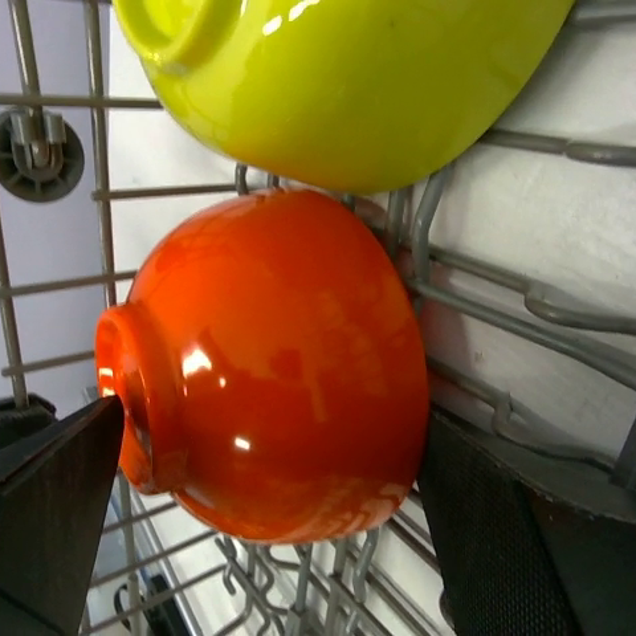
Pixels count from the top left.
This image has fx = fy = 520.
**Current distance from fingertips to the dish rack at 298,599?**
Around 10.6 cm to the dish rack at 298,599.

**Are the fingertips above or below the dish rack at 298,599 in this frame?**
In the frame, the fingertips are above the dish rack at 298,599.

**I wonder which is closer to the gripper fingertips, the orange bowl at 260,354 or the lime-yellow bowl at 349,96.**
The orange bowl.

